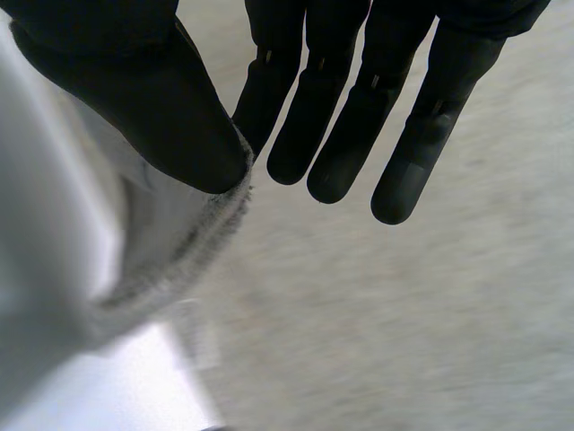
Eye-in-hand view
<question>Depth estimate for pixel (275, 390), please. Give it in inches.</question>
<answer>23.7 inches</answer>
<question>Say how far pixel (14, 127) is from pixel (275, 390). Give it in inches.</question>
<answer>22.2 inches</answer>
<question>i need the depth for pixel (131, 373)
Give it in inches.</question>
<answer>17.6 inches</answer>
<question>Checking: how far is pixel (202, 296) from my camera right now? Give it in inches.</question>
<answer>24.0 inches</answer>
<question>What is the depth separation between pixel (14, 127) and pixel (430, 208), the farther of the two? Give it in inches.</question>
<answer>4.6 inches</answer>
